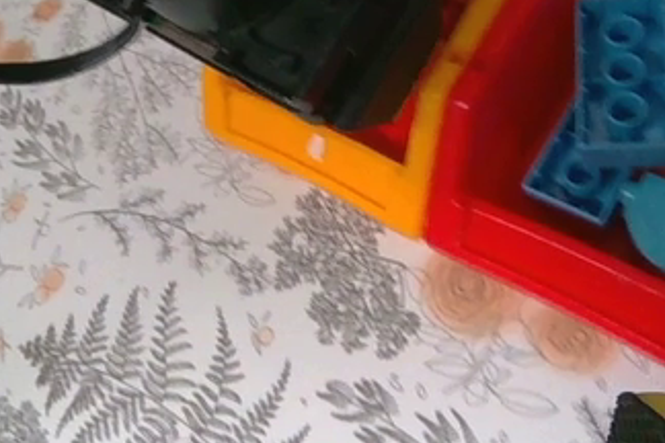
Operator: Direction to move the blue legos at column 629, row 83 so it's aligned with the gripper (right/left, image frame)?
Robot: left
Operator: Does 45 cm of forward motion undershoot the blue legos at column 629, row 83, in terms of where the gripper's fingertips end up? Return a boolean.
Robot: False
